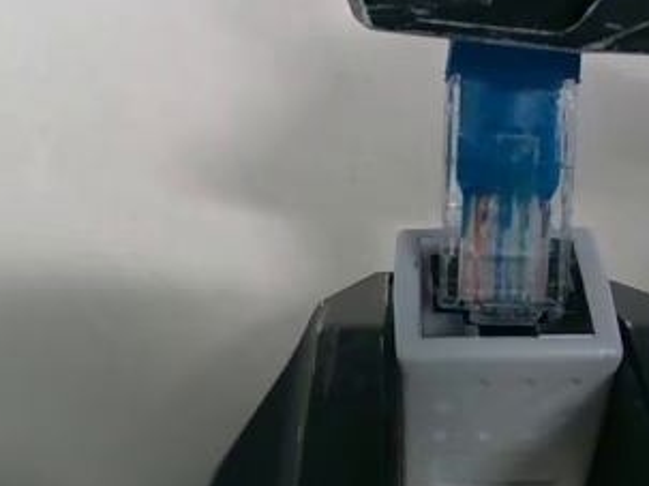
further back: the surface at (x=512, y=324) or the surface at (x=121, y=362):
the surface at (x=121, y=362)
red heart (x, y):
not in frame
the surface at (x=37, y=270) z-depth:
12 cm
